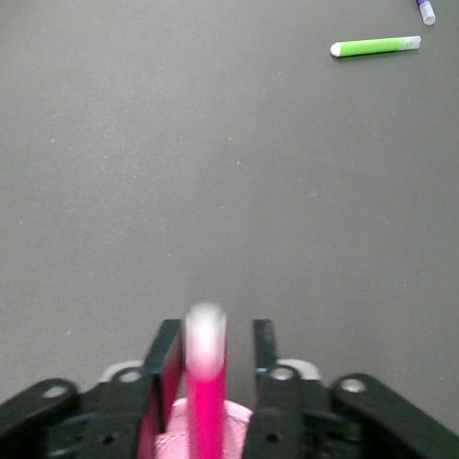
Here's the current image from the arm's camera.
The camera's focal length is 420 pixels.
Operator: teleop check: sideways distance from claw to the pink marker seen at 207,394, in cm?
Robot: Left: 0.3 cm
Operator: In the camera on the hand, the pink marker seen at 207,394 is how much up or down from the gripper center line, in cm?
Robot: Down: 0.5 cm
